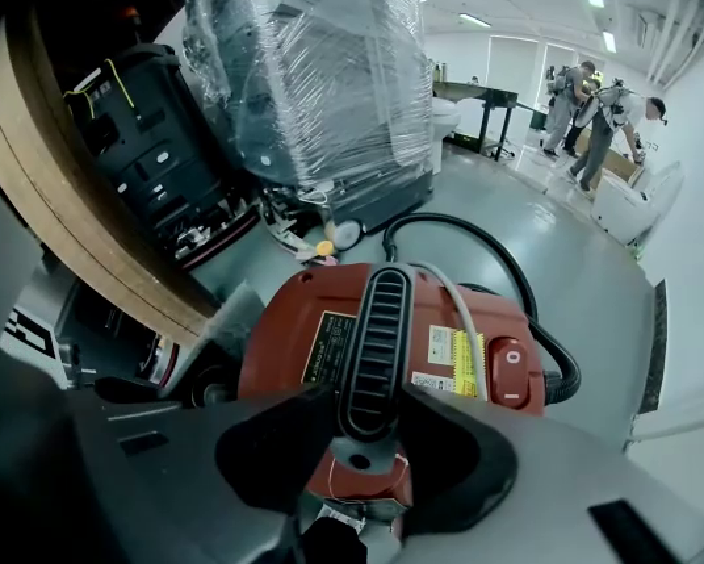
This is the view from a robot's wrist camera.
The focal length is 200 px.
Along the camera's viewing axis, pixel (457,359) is 11.9 centimeters out.
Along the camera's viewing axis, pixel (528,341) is 12.0 centimeters out.
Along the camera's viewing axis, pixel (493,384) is 10.5 centimeters out.
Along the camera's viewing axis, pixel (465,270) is 65.9 centimeters out.
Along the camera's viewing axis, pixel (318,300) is 16.0 centimeters out.
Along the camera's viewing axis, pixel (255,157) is 58.2 centimeters out.
